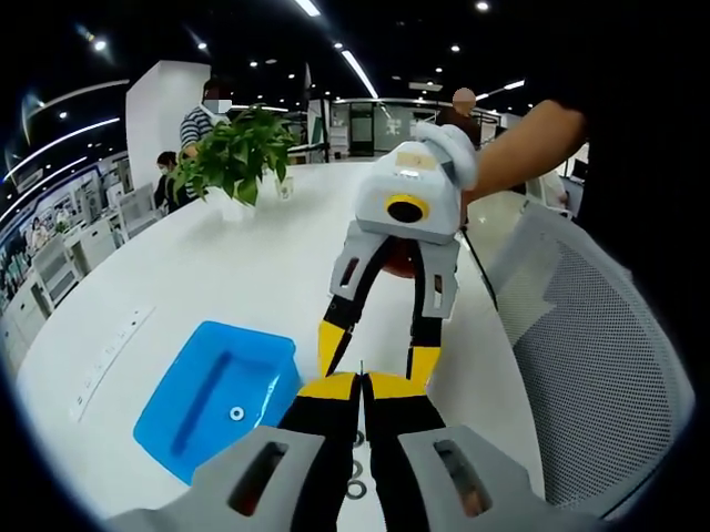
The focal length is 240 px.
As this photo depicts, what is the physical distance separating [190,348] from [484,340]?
34.4cm

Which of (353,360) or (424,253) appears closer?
(424,253)

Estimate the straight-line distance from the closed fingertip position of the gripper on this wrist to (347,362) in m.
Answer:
0.137

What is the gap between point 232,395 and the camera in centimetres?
19.5

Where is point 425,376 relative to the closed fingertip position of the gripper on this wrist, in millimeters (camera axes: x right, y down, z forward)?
(44, 21, 37)

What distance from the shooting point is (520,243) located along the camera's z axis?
315 mm

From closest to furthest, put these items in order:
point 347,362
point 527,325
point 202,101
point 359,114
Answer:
point 347,362 < point 527,325 < point 202,101 < point 359,114

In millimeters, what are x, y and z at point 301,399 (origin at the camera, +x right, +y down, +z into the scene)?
(-22, 51, 77)

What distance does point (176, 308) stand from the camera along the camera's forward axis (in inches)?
12.09

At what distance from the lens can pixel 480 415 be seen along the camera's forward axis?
175mm

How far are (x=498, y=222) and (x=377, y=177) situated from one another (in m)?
3.432

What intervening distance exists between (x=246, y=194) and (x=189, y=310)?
351mm

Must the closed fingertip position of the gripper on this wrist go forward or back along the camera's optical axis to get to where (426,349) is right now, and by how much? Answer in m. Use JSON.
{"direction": "forward", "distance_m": 0.043}

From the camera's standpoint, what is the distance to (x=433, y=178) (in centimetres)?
12.5

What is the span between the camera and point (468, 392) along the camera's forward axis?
20.0 cm

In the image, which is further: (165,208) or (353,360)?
(165,208)

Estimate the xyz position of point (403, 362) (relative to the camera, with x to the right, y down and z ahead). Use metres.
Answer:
(0.048, 0.106, 0.241)

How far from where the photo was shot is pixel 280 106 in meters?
4.409

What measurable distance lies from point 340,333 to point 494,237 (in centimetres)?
284.0

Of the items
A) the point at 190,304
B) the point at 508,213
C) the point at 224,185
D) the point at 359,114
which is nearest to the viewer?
the point at 190,304

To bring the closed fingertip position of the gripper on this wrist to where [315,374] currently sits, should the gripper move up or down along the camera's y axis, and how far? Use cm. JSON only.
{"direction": "down", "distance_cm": 5.7}

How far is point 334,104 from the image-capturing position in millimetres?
5087

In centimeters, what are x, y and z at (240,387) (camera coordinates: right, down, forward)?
(-12.9, 13.0, 20.4)

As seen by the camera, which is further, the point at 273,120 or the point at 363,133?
the point at 363,133

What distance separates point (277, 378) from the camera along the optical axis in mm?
173

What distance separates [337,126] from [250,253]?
6.177 meters

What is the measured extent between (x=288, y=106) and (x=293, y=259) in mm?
5725
